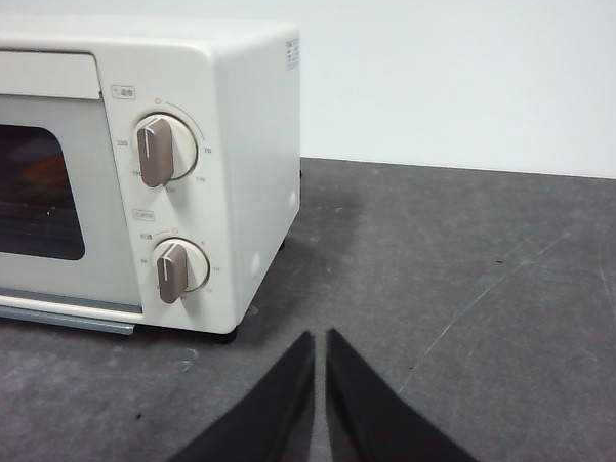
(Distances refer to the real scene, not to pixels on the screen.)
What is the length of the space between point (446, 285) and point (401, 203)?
0.19 meters

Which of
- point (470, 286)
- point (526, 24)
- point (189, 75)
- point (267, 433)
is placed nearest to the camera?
point (267, 433)

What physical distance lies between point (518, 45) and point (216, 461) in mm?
677

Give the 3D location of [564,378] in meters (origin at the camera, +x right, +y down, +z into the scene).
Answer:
(0.174, 0.100, 0.312)

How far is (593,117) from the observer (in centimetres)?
63.8

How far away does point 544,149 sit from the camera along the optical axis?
26.33 inches

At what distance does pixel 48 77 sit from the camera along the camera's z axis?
24.7cm

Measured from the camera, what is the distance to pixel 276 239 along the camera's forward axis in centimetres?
38.6

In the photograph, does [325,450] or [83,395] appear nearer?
[325,450]

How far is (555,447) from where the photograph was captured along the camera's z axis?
0.26 metres

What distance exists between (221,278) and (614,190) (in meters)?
0.60

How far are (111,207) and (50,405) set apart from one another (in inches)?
4.99

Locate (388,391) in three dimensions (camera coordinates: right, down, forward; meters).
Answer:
(0.015, 0.031, 0.087)

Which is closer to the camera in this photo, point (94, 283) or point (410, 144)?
point (94, 283)

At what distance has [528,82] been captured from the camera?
630 millimetres

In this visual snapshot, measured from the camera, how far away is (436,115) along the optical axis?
0.67 m

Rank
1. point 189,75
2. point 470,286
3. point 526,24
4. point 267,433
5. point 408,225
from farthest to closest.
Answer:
1. point 526,24
2. point 408,225
3. point 470,286
4. point 189,75
5. point 267,433

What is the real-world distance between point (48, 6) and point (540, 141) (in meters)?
0.74

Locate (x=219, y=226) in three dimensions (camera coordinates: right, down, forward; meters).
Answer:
(-0.051, -0.002, 0.269)

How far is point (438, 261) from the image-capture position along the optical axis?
45.2 centimetres

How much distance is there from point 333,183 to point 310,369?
0.55m

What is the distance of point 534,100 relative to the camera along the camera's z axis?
640mm
